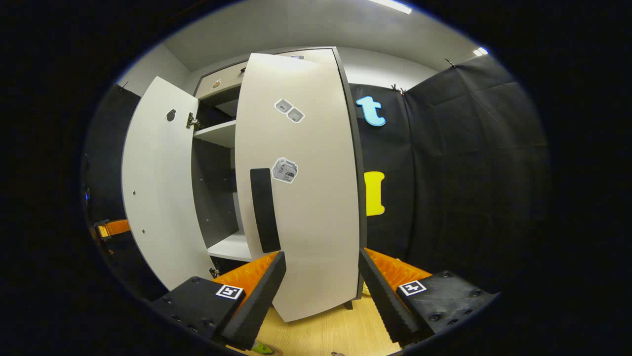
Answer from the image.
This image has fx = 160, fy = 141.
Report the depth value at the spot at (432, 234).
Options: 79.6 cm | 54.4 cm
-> 79.6 cm
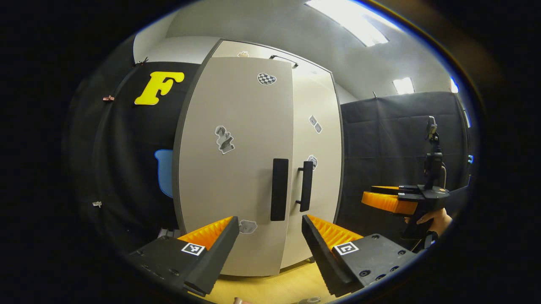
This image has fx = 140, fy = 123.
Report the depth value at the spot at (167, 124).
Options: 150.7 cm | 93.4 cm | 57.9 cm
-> 57.9 cm
